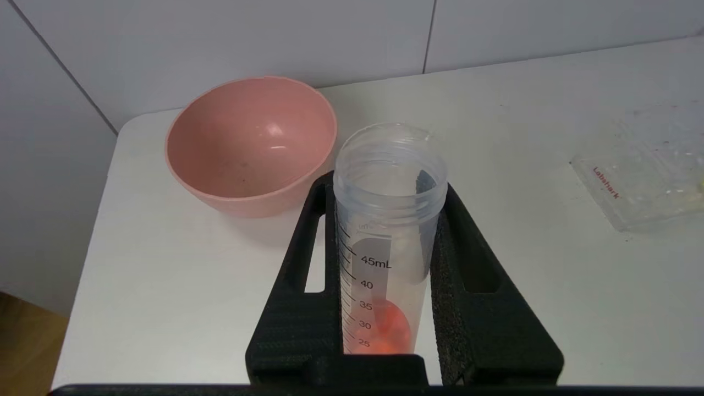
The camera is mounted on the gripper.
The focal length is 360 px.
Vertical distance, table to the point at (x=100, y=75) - 7.1 cm
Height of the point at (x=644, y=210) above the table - 0.0 cm
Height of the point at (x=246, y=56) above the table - 6.1 cm
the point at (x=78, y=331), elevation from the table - 0.0 cm
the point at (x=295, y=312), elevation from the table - 22.8 cm
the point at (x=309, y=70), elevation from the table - 2.8 cm
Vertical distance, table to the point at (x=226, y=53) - 6.9 cm
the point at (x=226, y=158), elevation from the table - 2.3 cm
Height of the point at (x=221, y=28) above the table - 9.8 cm
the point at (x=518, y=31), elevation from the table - 4.0 cm
